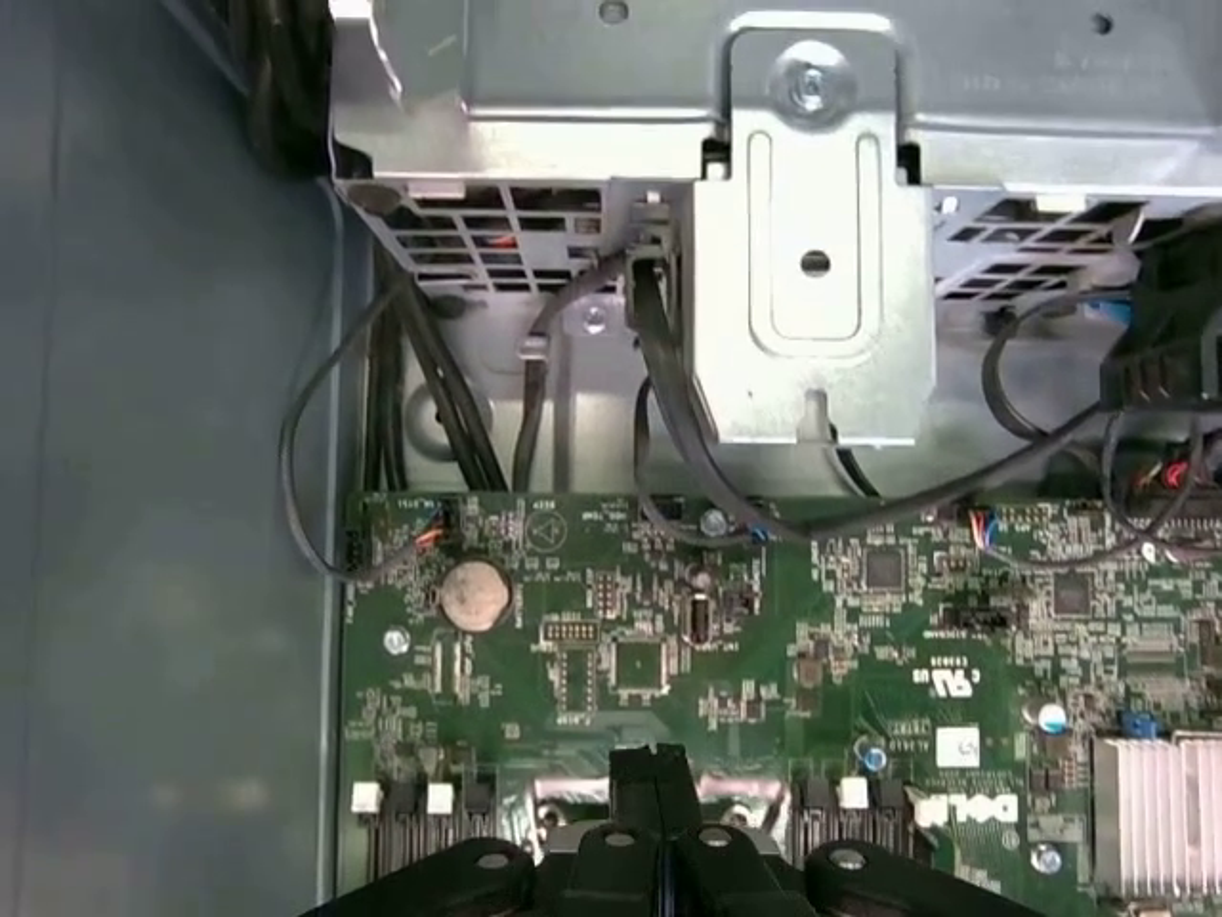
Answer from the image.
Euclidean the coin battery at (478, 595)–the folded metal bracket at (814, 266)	5.1 inches.
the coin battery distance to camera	8.7 inches.
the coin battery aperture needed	0.8 inches.
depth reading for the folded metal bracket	5.9 inches.
